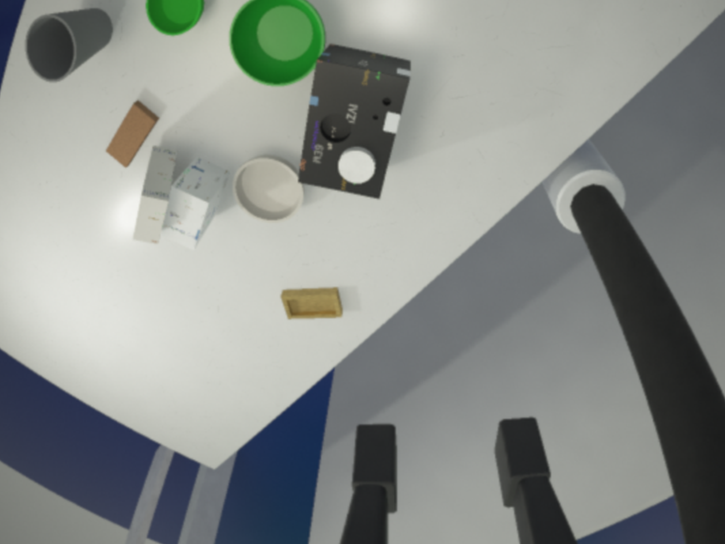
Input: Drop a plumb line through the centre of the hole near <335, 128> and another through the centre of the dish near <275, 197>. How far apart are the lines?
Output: 138 millimeters
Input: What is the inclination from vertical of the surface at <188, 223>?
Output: 90 deg
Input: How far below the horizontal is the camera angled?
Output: 51 deg
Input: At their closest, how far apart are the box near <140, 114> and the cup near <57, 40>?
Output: 77 millimeters
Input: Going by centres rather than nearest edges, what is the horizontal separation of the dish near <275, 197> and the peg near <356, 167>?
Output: 131 millimeters
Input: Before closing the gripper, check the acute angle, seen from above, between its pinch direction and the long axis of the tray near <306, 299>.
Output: 3 deg
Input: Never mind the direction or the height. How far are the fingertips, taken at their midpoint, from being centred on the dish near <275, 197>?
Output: 234 millimeters
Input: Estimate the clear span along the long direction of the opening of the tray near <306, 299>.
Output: 67 millimeters
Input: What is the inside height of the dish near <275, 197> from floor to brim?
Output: 16 millimeters
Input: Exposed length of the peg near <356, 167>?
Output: 9 millimeters
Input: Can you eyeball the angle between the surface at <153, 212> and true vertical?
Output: 70 deg
